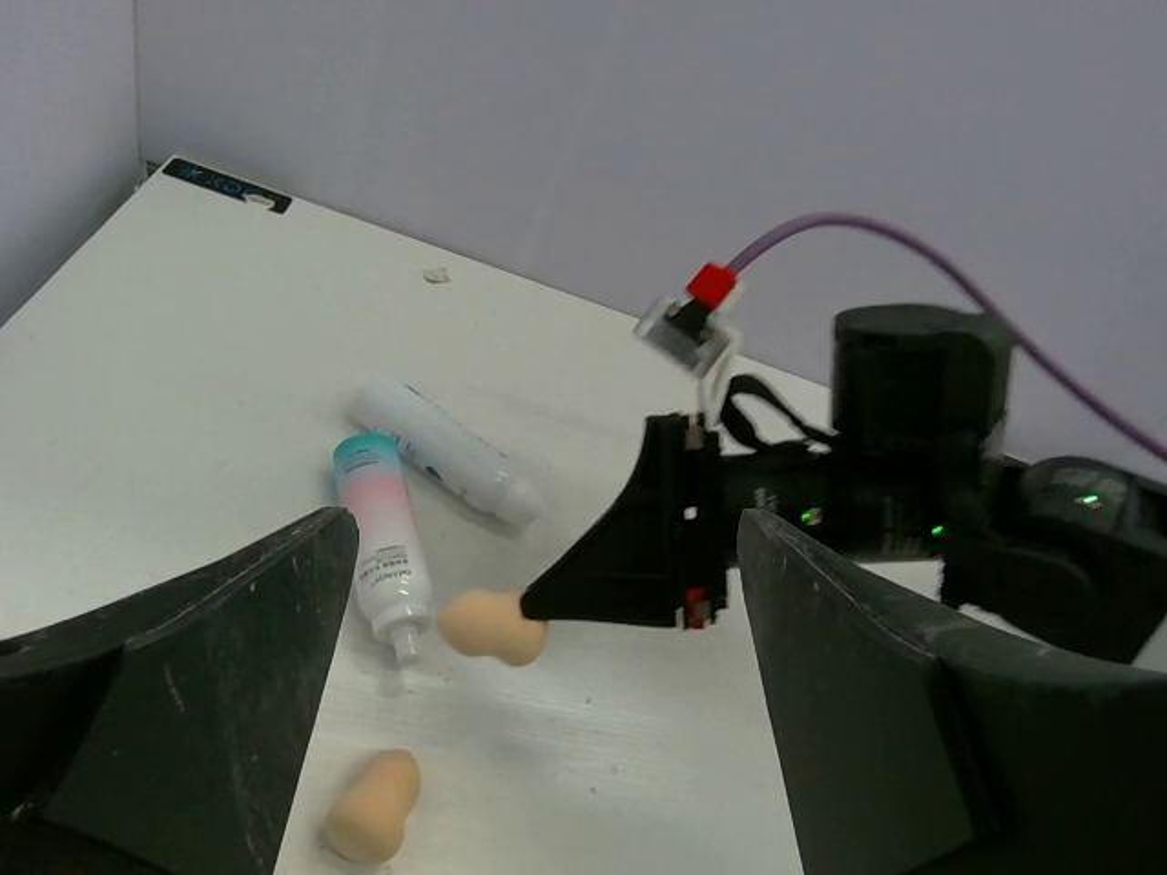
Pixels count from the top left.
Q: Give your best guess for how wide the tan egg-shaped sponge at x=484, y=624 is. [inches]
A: Maybe 1.2 inches.
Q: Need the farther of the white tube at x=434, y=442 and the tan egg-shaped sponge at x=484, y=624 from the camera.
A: The white tube is more distant.
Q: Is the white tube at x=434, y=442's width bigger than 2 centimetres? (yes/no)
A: Yes
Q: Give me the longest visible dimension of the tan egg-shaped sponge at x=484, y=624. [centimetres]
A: My estimate is 5.3 centimetres.
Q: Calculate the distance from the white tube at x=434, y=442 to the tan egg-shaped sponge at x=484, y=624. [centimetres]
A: 19.6 centimetres or so.
